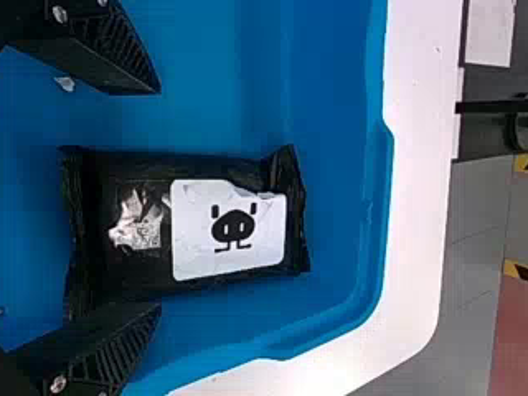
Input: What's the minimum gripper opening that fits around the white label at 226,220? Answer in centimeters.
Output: 6.6 centimeters.
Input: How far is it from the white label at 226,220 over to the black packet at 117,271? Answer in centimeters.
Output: 5.9 centimeters.
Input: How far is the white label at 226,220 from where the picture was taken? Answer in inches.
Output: 7.7 inches.
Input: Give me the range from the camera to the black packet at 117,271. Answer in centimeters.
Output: 17.5 centimeters.
